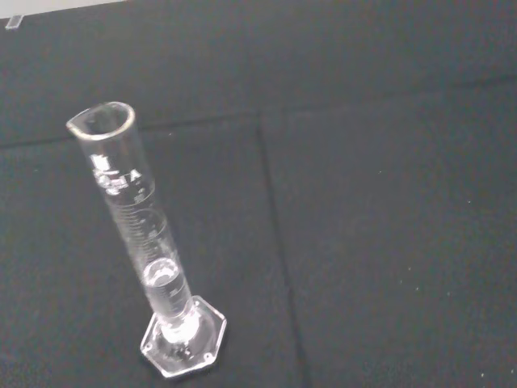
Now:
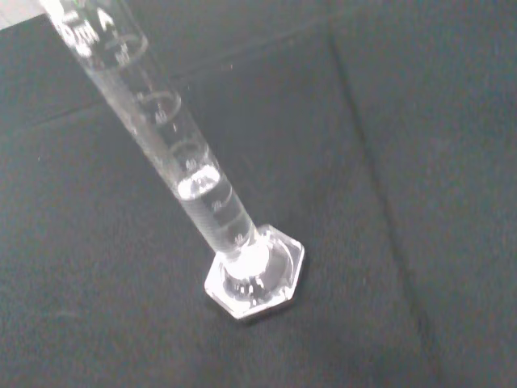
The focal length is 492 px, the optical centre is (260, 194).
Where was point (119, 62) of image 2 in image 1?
[136, 201]
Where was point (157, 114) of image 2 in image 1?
[150, 233]
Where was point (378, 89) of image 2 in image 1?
[293, 187]
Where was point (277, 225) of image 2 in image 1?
[206, 297]
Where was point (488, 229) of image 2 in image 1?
[361, 322]
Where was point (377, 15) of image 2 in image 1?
[297, 118]
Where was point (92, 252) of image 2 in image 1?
[30, 298]
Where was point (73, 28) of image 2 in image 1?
[111, 179]
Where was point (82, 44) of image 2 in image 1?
[113, 188]
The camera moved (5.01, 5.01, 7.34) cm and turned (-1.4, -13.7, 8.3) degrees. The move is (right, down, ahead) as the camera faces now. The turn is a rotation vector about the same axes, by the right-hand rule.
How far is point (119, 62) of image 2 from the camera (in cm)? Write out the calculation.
Match in image 1: (136, 201)
Lens distortion: small
Corrected for the turn = (136, 201) rotated by (1.4, 13.7, -8.3) degrees = (257, 198)
Disparity in x = 257 - 119 = 138 px
Pixels from centre = 257 - 260 = -3 px
Depth = (focal length * move right - pixels from centre * move ahead) / disparity = (492 * 5.01 - (-3) * 7.34) / 138 = (2464.92 - (-22.02)) / 138 = 2486.94 / 138 = 18.0 cm
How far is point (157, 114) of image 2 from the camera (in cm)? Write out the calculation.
Match in image 1: (150, 233)
Lens distortion: small
Corrected for the turn = (150, 233) rotated by (1.4, 13.7, -8.3) degrees = (275, 227)
Disparity in x = 275 - 157 = 118 px
Pixels from centre = 275 - 260 = 15 px
Depth = (focal length * move right - pixels from centre * move ahead) / disparity = (492 * 5.01 - 15 * 7.34) / 118 = (2464.92 - 110.1) / 118 = 2354.82 / 118 = 20.0 cm
